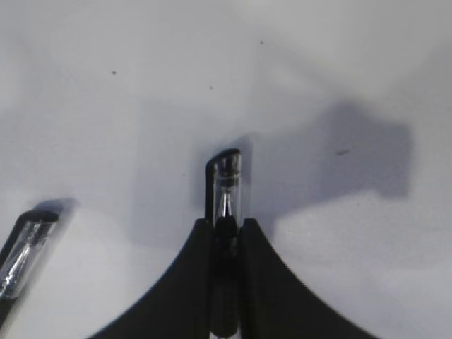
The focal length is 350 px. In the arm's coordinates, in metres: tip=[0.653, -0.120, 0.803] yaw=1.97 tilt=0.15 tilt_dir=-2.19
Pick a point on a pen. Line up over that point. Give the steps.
Pen: at (227, 191)
Going straight down, the gripper lands at: (224, 221)
Error right in the picture ≈ 0.002 m
Error up in the picture ≈ 0.014 m
Picture right, in the arm's axes = (cos(yaw), sin(yaw)) = (cos(1.97), sin(1.97)) = (-0.389, 0.921)
Picture up, in the arm's axes = (-sin(yaw), cos(yaw)) = (-0.921, -0.389)
Move = error right · picture right + error up · picture up = 0.002 · (-0.389, 0.921) + 0.014 · (-0.921, -0.389) = (-0.014, -0.004) m
New position = tip + move = (0.653, -0.120) + (-0.014, -0.004) = (0.639, -0.124) m
Distance to move = √((-0.014)² + (-0.004)²) = 0.015 m
Lined up already (within 0.02 m)? 0.015 < 0.02, so yes
